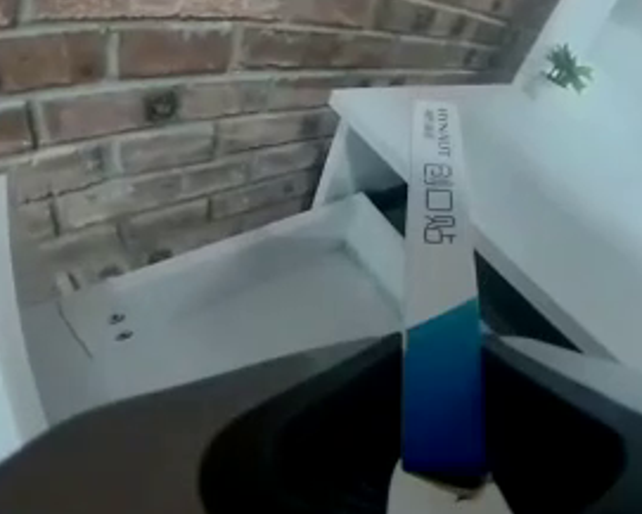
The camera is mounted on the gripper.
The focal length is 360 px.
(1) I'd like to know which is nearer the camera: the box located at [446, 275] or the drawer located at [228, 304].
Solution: The box sits closer.
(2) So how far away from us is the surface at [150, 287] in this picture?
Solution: Somewhere near 30.0 cm.
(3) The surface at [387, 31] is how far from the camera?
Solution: It's about 41.5 cm away.
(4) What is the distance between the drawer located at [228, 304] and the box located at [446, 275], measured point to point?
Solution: Estimated: 30.2 cm.
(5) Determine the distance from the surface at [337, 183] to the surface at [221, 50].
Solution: It's about 18.4 cm.
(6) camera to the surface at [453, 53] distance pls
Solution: Around 52.7 cm.
